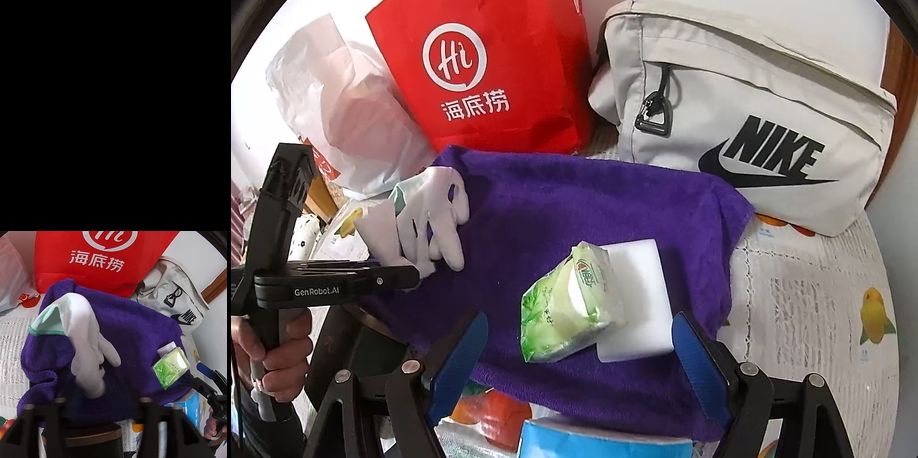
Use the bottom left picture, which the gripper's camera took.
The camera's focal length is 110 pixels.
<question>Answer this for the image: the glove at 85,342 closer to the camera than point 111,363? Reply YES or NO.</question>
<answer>YES.</answer>
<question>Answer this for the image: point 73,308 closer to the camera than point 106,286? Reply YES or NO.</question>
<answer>YES.</answer>
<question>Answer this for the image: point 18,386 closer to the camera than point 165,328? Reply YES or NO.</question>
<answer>YES.</answer>
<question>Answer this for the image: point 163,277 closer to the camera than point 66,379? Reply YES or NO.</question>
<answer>NO.</answer>
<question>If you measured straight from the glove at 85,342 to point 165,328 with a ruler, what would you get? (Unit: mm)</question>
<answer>Approx. 251 millimeters.</answer>
